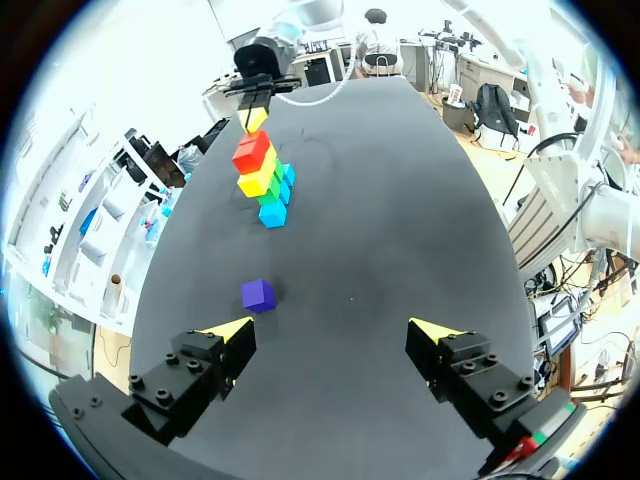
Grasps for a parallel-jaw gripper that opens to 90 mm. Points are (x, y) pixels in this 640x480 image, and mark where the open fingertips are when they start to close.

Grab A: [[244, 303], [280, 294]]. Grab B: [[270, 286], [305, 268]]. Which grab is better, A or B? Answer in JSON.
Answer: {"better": "A", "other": "finger_hits_object"}

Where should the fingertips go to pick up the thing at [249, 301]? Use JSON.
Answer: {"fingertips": [[237, 307], [289, 296]]}

